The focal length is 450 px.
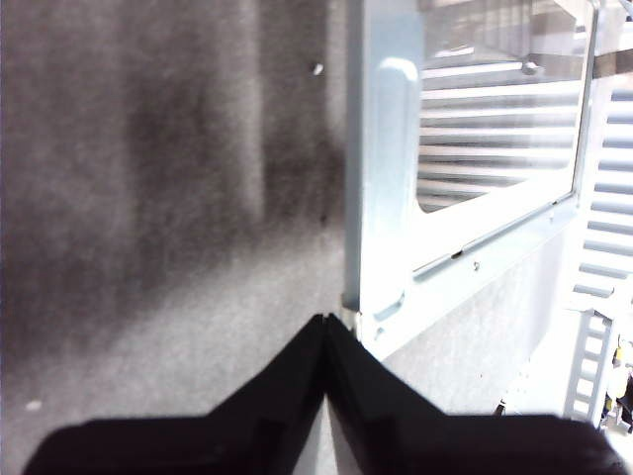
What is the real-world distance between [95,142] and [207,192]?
0.03 m

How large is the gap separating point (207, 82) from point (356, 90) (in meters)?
0.04

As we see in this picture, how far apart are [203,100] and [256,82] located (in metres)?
0.02

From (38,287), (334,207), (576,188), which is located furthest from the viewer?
(576,188)

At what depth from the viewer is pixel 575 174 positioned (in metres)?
0.32

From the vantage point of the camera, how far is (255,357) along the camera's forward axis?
0.532 ft

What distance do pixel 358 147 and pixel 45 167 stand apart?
0.07 metres

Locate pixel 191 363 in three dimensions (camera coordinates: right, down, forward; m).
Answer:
(-0.041, 0.039, 0.140)

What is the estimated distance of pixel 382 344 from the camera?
0.14 meters

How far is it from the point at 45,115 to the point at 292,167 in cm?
7.8

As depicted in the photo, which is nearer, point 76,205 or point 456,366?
point 76,205

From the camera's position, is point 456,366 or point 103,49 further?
point 456,366

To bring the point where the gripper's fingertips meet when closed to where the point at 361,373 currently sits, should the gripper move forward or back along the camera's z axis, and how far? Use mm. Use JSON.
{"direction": "back", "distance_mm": 30}

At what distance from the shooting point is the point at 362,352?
103 mm

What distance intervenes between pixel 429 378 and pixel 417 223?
0.621ft

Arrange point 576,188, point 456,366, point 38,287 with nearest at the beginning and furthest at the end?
point 38,287, point 576,188, point 456,366

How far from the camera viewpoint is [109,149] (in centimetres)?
10.7

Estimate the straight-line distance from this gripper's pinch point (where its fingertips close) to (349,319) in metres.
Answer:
0.01

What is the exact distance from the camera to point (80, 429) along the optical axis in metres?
0.06

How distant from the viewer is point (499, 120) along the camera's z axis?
0.27 metres

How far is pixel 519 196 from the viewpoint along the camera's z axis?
0.24 meters

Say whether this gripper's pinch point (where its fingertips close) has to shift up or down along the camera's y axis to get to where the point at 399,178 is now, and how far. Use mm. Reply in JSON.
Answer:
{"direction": "up", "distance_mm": 47}

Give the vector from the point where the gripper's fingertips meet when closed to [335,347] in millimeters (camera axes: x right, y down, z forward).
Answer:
(2, -4, -17)

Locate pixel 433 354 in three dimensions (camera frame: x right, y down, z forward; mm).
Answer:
(73, 78, 300)

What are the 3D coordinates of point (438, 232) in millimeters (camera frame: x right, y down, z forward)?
(41, -2, 162)

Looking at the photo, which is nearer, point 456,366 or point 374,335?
point 374,335

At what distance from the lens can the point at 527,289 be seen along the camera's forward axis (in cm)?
47.6
